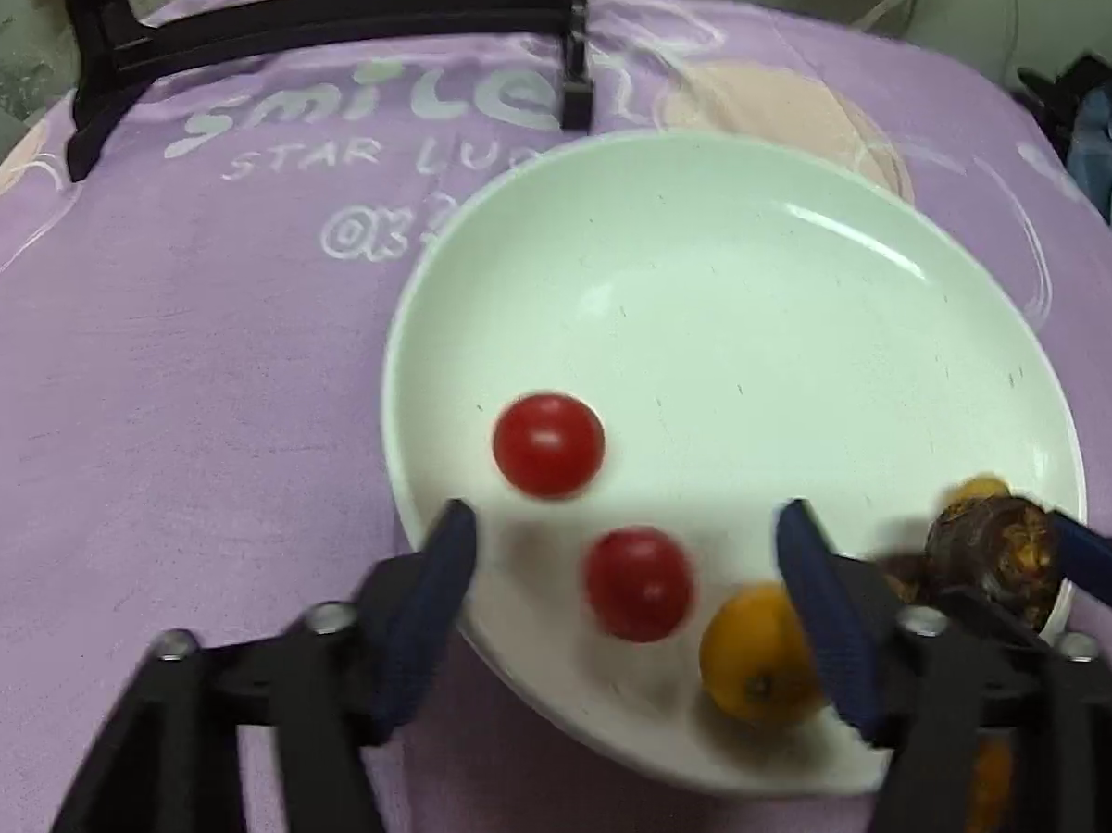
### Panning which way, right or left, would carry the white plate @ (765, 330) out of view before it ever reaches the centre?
Left

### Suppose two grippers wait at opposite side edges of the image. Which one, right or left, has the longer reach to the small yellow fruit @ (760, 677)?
Left

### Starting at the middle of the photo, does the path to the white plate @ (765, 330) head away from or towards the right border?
Towards

